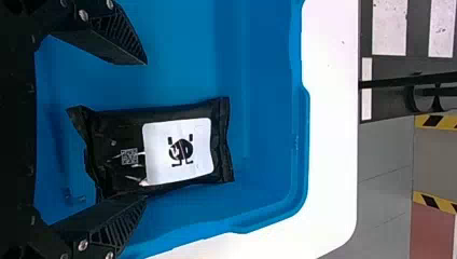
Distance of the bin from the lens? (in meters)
0.250 m
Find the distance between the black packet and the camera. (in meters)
0.194 m
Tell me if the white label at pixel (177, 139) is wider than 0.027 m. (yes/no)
yes
